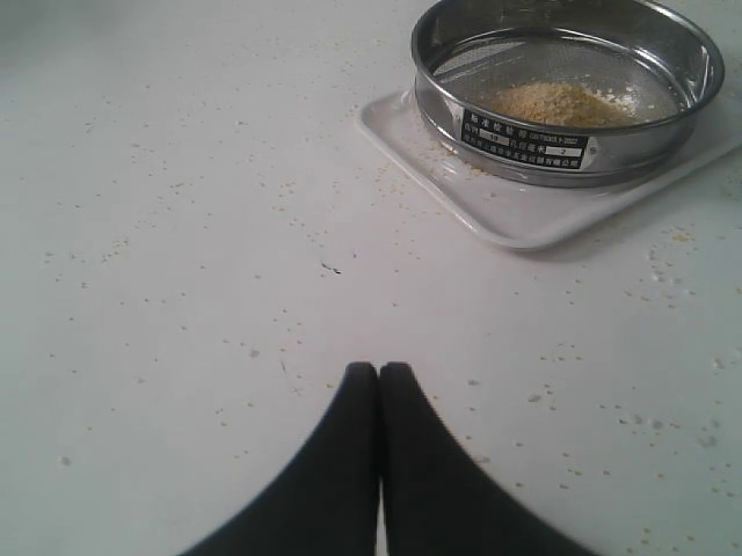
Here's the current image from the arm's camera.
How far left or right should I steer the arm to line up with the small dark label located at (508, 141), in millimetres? 81 millimetres to the right
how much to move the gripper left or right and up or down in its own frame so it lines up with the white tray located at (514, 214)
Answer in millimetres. 86 millimetres to the right, 28 millimetres down
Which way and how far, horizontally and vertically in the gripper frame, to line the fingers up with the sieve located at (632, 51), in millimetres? 200 millimetres to the right, 61 millimetres up
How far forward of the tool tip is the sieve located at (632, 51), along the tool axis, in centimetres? ~36.6 centimetres
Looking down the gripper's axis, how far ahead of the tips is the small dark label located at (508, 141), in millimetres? ~242 millimetres
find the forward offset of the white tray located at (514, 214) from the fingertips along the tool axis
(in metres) ~0.230 metres
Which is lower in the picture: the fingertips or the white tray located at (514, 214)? the fingertips
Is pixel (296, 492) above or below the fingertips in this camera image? below
